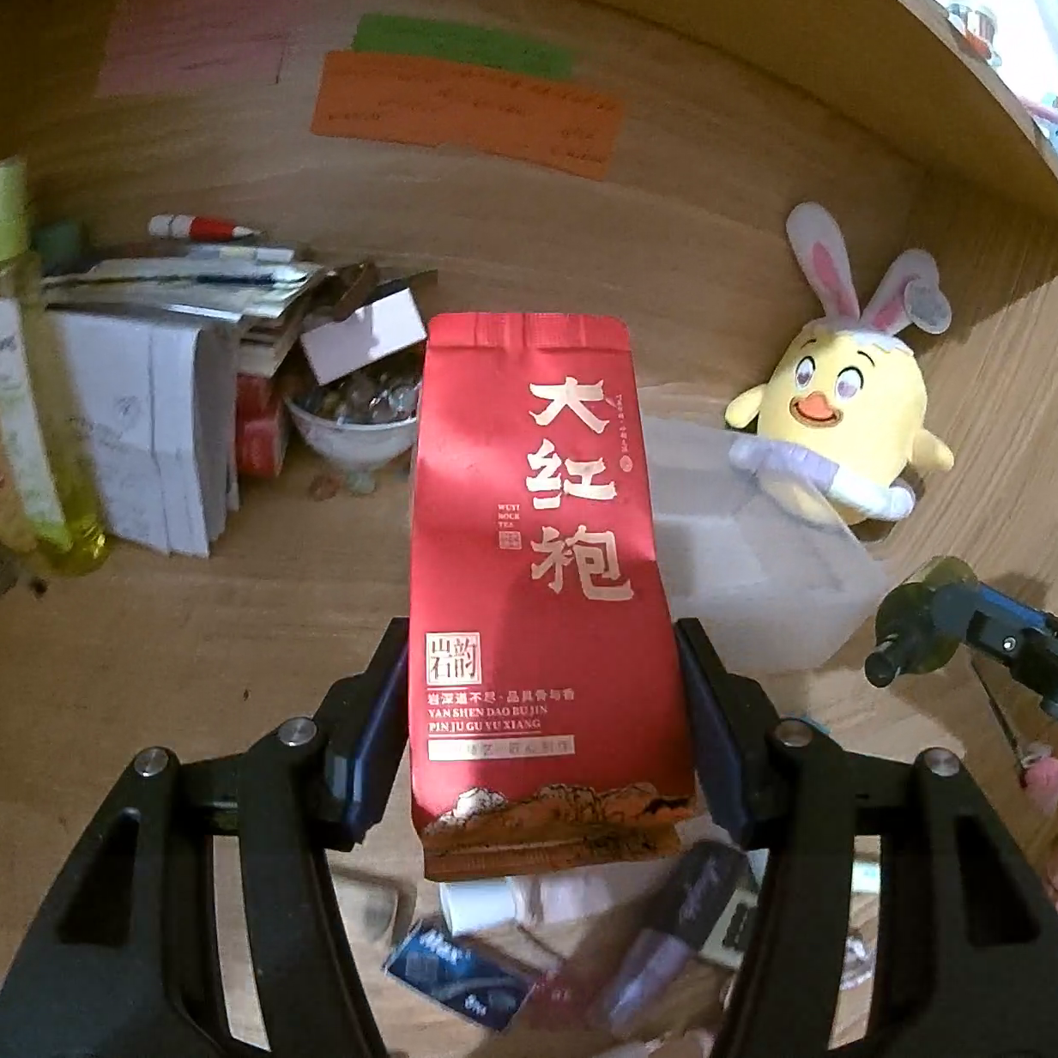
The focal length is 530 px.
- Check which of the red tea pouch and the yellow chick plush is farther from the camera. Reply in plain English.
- The yellow chick plush is farther.
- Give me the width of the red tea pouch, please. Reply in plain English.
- It's about 51 millimeters across.
